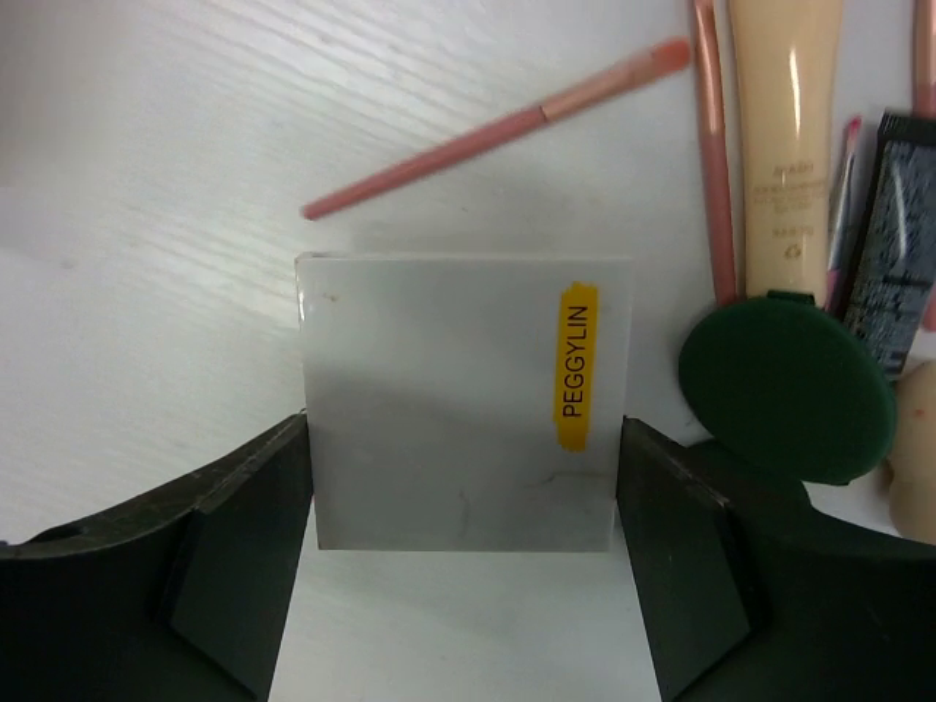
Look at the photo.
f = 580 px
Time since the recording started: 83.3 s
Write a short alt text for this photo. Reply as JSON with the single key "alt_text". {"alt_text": "A black gripper around a pale square item on a white surface, with makeup brushes and tubes nearby."}
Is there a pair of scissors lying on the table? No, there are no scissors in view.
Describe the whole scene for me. Two black gripper fingers sit on either side of a pale grey-white square item with a yellow label, above a white surface. A pink brush lies above it, and more brushes, a beige tube, a dark tube and a dark green rounded object are gathered on the right.
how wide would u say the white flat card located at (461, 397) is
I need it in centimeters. 7.2 cm
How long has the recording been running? The recording has been running for 83.3 s.
